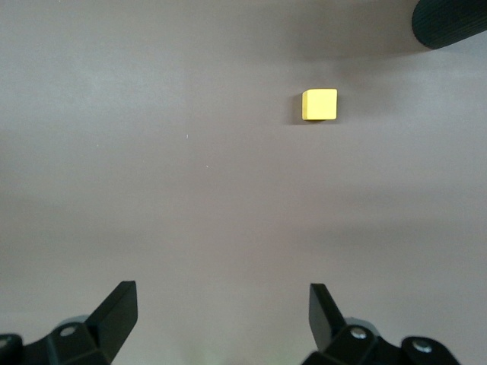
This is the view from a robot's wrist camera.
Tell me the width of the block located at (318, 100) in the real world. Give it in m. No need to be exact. ~0.06 metres
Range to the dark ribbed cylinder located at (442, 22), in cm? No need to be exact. ~44 centimetres
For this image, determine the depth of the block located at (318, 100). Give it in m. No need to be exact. ~0.49 metres
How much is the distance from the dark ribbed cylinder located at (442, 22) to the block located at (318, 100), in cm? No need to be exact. ~21 centimetres
